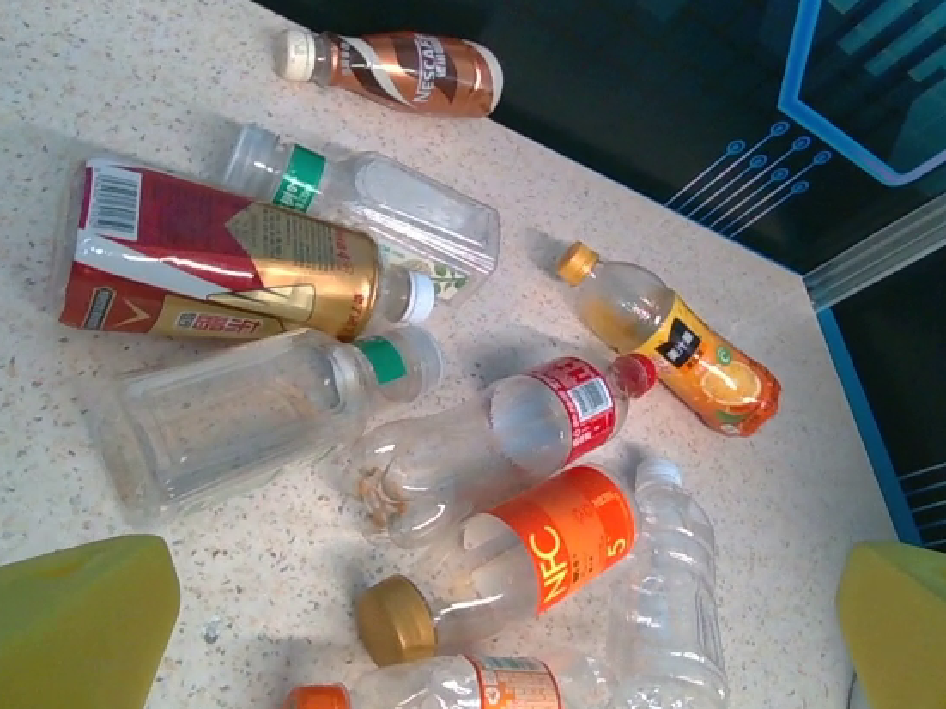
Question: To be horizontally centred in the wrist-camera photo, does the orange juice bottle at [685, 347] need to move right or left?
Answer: left

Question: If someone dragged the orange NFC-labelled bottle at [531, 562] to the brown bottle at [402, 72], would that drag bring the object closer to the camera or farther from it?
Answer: farther

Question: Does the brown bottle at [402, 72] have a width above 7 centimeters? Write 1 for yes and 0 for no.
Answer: 0

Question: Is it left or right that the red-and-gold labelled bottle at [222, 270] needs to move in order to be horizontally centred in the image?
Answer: right

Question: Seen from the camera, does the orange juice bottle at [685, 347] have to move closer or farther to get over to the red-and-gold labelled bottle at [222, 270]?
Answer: closer

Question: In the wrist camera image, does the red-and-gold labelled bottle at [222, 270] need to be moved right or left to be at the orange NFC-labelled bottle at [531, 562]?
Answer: right

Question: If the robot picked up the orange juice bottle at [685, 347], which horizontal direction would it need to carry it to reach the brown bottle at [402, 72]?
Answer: left

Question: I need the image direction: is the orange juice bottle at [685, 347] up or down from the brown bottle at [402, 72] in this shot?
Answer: down

